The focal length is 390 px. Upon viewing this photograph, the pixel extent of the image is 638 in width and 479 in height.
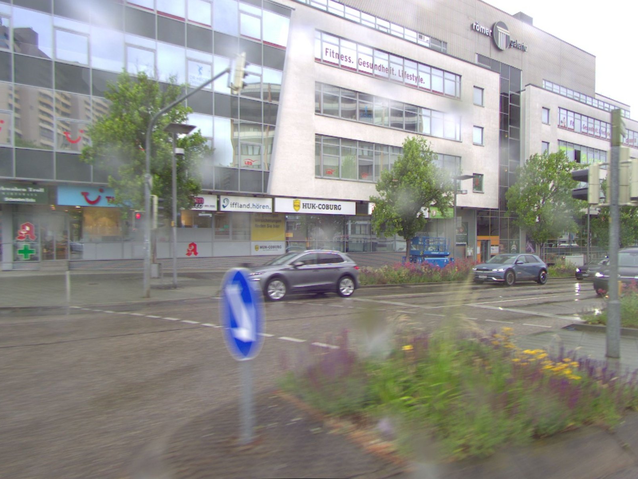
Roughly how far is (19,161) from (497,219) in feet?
133

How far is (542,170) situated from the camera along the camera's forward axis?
3623 centimetres

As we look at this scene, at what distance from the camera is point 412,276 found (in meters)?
20.1

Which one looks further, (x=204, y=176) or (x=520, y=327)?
(x=204, y=176)

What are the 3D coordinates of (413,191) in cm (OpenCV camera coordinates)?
(591, -289, 2489)

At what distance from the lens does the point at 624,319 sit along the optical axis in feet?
25.1

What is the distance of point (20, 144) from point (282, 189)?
14.3 metres

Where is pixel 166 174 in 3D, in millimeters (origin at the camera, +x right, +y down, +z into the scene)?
(-6909, -2819, 17642)

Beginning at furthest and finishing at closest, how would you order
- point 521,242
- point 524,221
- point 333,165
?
point 521,242
point 524,221
point 333,165

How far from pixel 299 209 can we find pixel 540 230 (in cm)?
2407

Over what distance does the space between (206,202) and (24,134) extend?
928 centimetres

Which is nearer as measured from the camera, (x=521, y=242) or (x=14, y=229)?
(x=14, y=229)

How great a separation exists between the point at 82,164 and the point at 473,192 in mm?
31895

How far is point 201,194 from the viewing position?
23.3 meters

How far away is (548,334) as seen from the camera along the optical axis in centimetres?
731

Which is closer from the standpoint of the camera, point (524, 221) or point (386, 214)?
point (386, 214)

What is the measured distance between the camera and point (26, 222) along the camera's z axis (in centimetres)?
2000

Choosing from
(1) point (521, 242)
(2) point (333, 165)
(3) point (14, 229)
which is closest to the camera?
(3) point (14, 229)

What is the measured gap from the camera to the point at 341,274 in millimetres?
13732

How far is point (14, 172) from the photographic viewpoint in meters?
18.1

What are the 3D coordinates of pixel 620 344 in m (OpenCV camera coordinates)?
(5.08, 1.70, 6.76)

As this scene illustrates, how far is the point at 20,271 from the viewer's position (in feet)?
62.8

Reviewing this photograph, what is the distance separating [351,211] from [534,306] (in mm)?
19207
